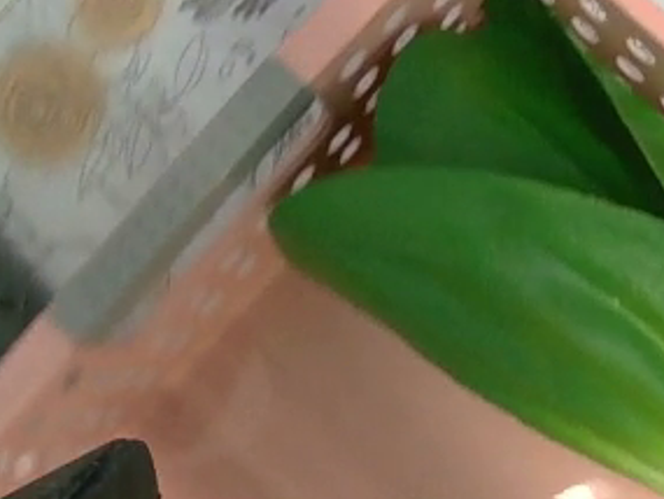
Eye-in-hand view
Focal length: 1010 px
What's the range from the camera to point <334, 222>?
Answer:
232 mm.
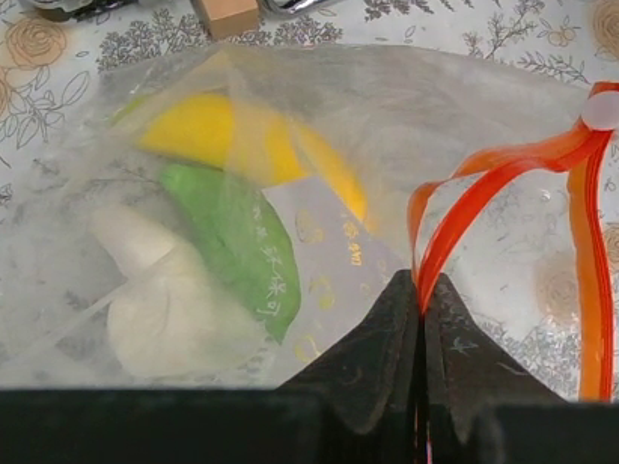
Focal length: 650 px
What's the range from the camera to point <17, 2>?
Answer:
350 mm.
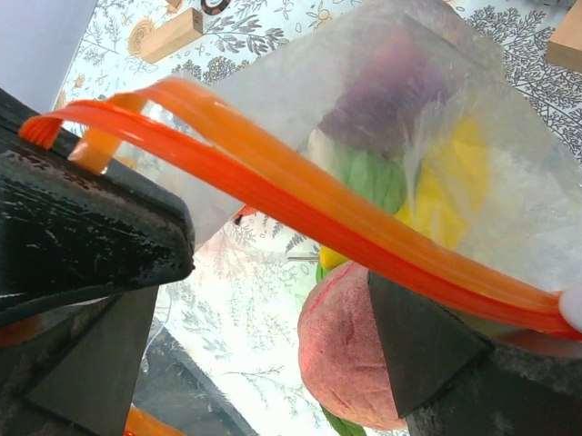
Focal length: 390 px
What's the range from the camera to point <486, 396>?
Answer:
73 mm.
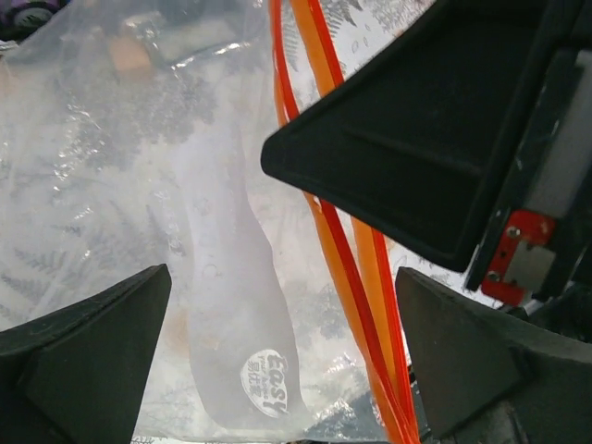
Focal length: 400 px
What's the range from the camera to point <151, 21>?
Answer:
292 mm.
